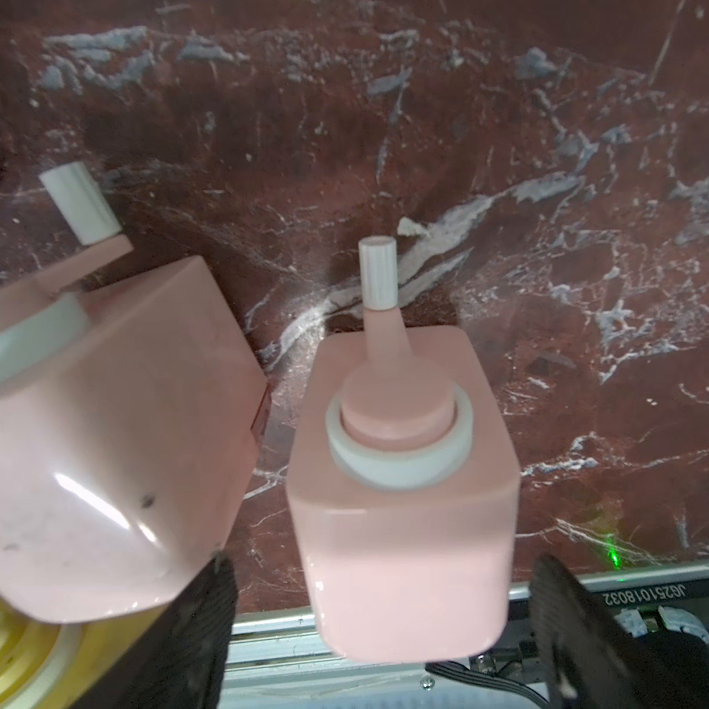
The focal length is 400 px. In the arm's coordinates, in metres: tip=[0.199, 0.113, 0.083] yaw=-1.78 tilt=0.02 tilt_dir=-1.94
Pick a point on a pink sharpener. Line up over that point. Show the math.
Pink sharpener: pixel (406, 491)
Spot straight below the gripper: (383, 576)
Error right in the picture ≈ 0.005 m
Error up in the picture ≈ 0.025 m
Picture right, in the arm's axes = (cos(yaw), sin(yaw)) = (cos(-1.78), sin(-1.78)) = (-0.208, -0.978)
Picture up, in the arm's axes = (-sin(yaw), cos(yaw)) = (0.978, -0.208)
Move = error right · picture right + error up · picture up = 0.005 · (-0.208, -0.978) + 0.025 · (0.978, -0.208) = (0.023, -0.010) m
New position = tip + move = (0.199, 0.113) + (0.023, -0.010) = (0.222, 0.103) m
Length of the move = √(0.023² + (-0.010)²) = 0.025 m
Lined up already (within 0.02 m)? 0.025 ≥ 0.02, so no
